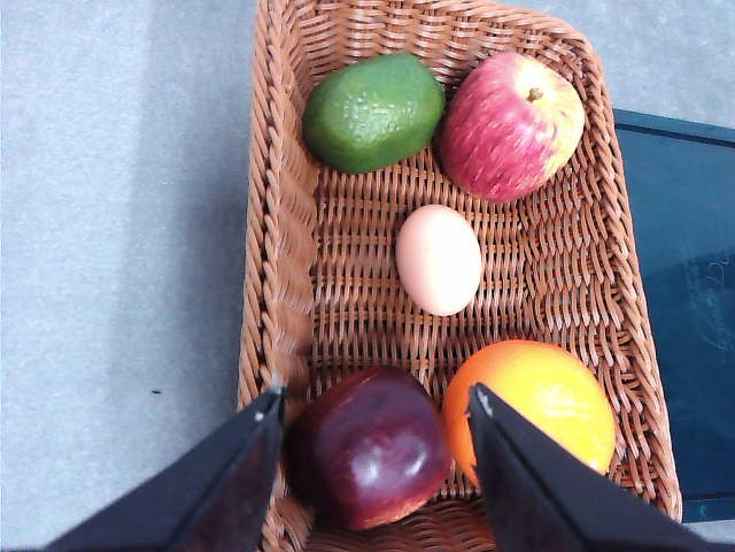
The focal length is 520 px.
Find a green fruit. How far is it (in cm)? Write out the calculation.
Location: (373, 112)
Edges: (304, 139), (442, 87)
Size in pixels = sqrt((442 - 304)^2 + (139 - 87)^2) = 147 px
Physical size: about 7.7 cm
Depth = focal length * physical size / size in pixels = 520 * 7.7 / 147 = 27.2 cm
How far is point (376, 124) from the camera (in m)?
0.255
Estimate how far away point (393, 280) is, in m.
0.289
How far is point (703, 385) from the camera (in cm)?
33.5
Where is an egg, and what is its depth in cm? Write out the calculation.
Location: (439, 259)
Edges: (432, 205), (444, 316)
Size in pixels = sqrt((444 - 432)^2 + (316 - 205)^2) = 112 px
Physical size: about 5.8 cm
Depth = focal length * physical size / size in pixels = 520 * 5.8 / 112 = 26.9 cm
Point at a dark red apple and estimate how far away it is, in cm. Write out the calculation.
Location: (368, 450)
Edges: (299, 498), (436, 407)
Size in pixels = sqrt((436 - 299)^2 + (498 - 407)^2) = 164 px
Physical size: about 6.7 cm
Depth = focal length * physical size / size in pixels = 520 * 6.7 / 164 = 21.2 cm
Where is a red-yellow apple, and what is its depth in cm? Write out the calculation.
Location: (511, 128)
Edges: (471, 192), (549, 67)
Size in pixels = sqrt((549 - 471)^2 + (192 - 67)^2) = 147 px
Physical size: about 7.6 cm
Depth = focal length * physical size / size in pixels = 520 * 7.6 / 147 = 26.9 cm
